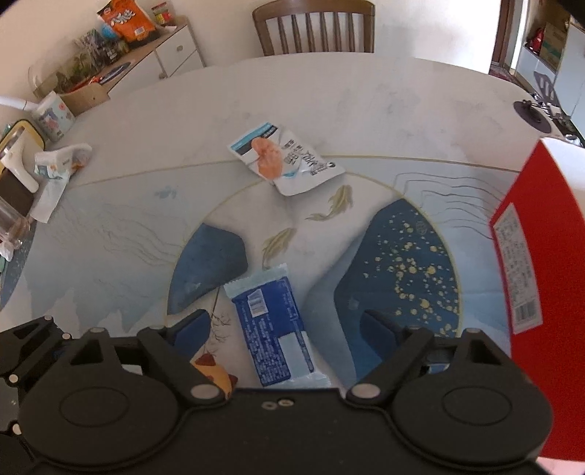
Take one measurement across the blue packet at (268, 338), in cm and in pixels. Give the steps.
Real size ≈ 4.2 cm
Edges: (247, 346), (303, 325)
Size in the image = √((303 - 247)² + (346 - 325)²) = 60 px
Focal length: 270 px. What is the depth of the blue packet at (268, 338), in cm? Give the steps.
Depth = focal length · real size / size in the image = 270 · 4.2 / 60 = 18.9 cm
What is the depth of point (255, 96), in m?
0.353
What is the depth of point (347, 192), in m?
0.245
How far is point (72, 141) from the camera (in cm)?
45.7
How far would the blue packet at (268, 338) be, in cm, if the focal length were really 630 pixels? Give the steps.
Depth = focal length · real size / size in the image = 630 · 4.2 / 60 = 44.1 cm
